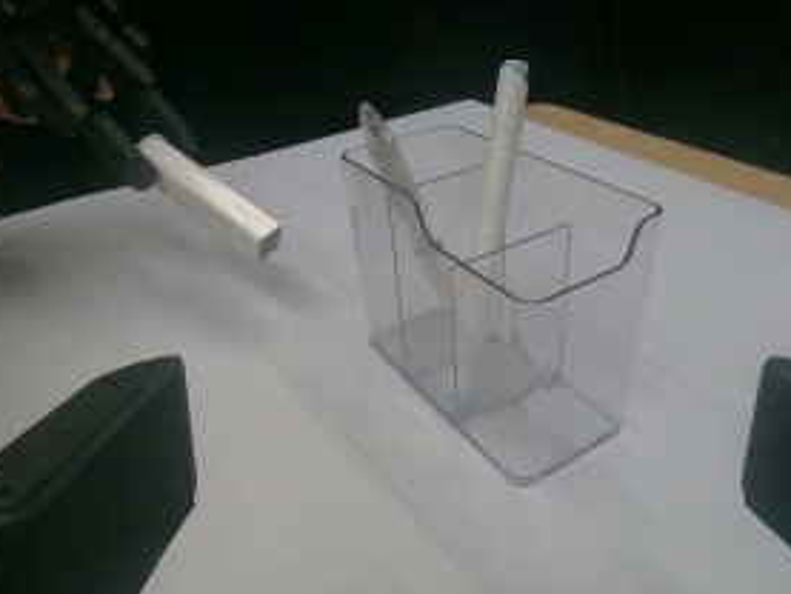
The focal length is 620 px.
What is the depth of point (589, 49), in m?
1.365
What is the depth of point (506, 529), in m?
0.227
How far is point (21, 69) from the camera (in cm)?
30.1
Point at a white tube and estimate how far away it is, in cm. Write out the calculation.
Location: (207, 198)
Endpoints: (141, 150), (272, 247)
Size in the image = sqrt((272 - 141)^2 + (247 - 150)^2) = 163 px
Actual size ≈ 8.9 cm
Depth = focal length * actual size / size in the image = 620 * 8.9 / 163 = 33.9 cm
